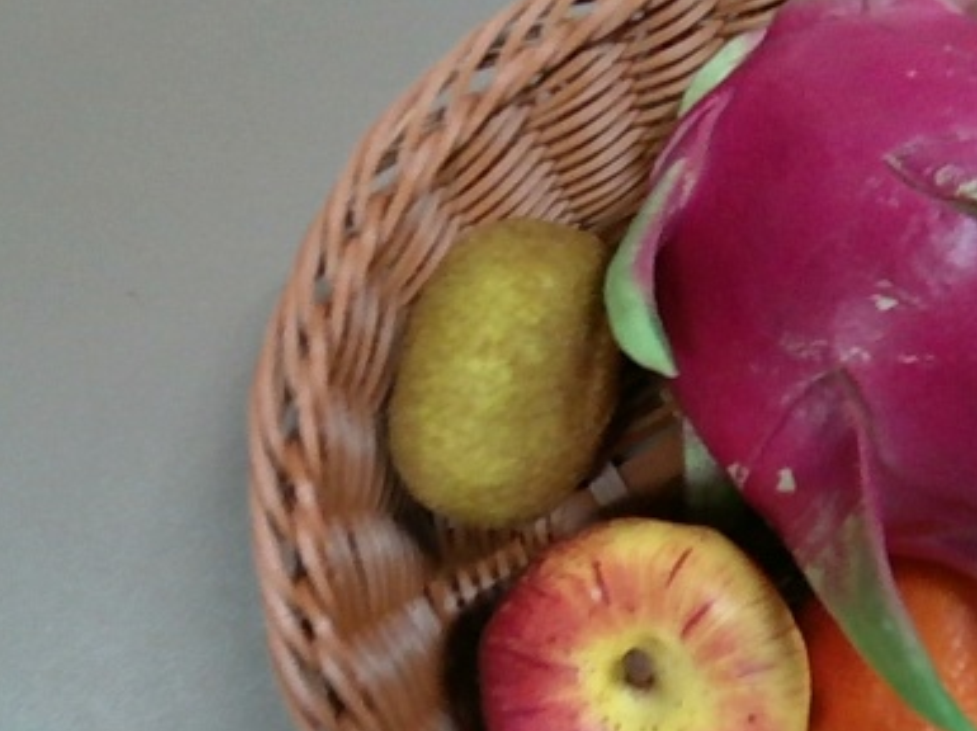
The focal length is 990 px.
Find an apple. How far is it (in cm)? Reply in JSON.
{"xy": [640, 658], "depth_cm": 19.6}
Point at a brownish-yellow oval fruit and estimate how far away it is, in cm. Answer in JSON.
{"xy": [511, 364], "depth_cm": 20.0}
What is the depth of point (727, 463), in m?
0.204
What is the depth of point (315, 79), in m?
0.275
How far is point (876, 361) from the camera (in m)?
0.171
